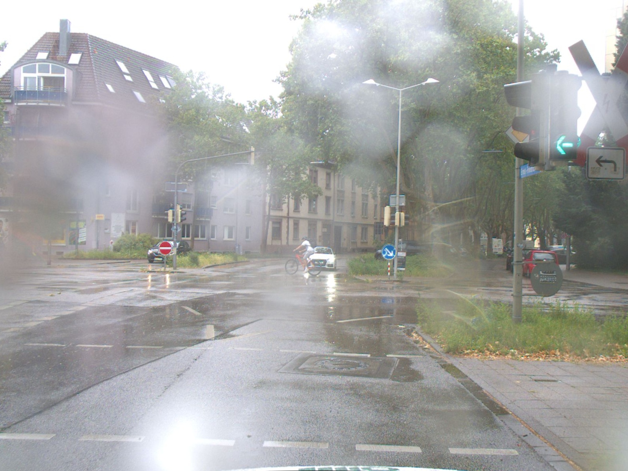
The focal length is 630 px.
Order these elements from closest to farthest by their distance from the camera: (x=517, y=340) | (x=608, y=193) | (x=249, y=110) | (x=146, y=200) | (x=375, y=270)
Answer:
(x=517, y=340) → (x=375, y=270) → (x=608, y=193) → (x=146, y=200) → (x=249, y=110)

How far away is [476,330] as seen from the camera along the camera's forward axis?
9.85 m

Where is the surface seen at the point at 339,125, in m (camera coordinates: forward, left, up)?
(33.23, -1.35, 5.49)

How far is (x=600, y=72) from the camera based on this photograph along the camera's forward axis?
6.50 metres

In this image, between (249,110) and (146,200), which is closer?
(146,200)

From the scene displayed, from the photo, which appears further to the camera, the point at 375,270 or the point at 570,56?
the point at 375,270

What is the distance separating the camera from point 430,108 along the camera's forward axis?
35880 mm

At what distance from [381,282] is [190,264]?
1207cm

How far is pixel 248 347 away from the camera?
8.78 m

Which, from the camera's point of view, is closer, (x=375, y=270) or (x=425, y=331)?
(x=425, y=331)

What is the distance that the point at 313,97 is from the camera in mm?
35102

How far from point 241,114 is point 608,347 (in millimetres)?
51734

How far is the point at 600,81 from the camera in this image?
21.3 feet

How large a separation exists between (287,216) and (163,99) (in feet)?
87.2

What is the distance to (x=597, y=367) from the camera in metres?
7.96

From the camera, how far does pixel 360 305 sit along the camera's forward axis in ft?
88.9

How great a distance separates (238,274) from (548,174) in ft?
78.8

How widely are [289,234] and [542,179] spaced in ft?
232

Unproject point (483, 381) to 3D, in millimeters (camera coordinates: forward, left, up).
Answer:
(7019, -1876, -1542)

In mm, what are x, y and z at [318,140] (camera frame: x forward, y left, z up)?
(44105, -335, 6319)

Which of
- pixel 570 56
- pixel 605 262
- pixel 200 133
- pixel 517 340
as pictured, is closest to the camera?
pixel 570 56

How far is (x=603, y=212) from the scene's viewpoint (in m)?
40.8

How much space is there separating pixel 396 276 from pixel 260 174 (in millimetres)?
35607
